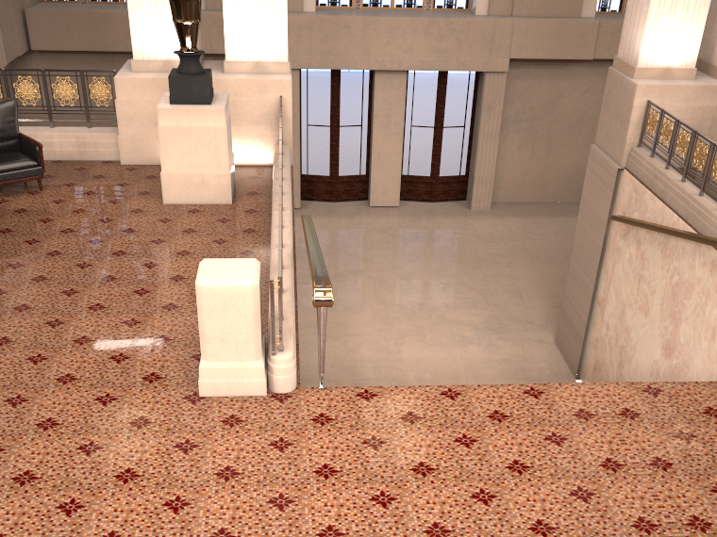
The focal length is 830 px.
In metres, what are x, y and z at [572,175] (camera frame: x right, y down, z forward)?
(4.53, -1.93, 18.16)

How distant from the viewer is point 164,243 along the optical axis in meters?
7.76

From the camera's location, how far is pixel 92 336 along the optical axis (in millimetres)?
6094

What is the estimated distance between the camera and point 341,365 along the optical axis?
11.7m

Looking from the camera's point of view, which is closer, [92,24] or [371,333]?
[371,333]

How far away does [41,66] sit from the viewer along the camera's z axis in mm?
16466

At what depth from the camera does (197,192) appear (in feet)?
28.5

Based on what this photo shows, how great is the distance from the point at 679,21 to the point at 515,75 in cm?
729

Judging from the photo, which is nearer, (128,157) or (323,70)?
(128,157)

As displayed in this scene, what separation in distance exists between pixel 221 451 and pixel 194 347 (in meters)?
1.32

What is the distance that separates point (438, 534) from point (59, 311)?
12.1 feet

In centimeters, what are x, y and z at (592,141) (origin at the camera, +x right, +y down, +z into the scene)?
(487, -259, 1790)

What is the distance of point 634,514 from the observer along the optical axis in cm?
443

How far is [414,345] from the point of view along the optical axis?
12.3 metres

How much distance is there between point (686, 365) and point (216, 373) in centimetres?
531

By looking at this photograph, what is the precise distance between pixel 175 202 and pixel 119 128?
1573mm

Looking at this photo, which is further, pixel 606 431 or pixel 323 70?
pixel 323 70

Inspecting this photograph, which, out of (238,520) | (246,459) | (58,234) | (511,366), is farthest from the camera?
(511,366)

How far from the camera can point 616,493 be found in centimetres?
460

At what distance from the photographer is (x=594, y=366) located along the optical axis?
11008mm

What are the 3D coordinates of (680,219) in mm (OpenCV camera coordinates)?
(3324, -497, 8777)

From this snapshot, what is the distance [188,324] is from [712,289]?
16.4 feet

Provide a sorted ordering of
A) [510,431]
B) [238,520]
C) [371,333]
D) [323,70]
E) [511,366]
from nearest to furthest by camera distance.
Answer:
[238,520], [510,431], [511,366], [371,333], [323,70]
